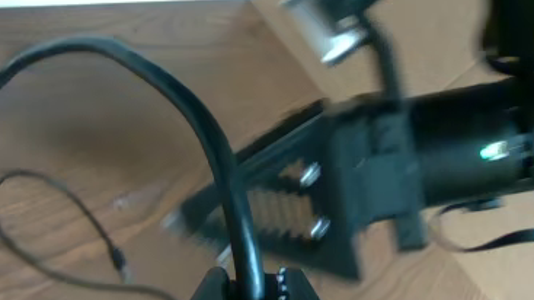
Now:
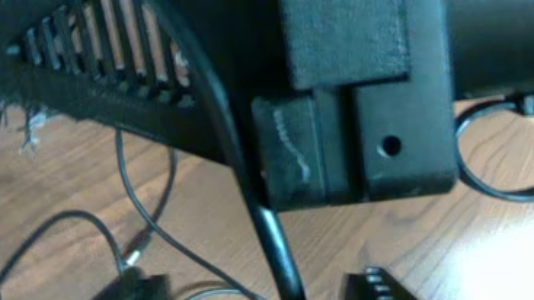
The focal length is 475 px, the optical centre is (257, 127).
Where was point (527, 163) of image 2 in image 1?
[438, 282]
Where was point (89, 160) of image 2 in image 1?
[31, 215]
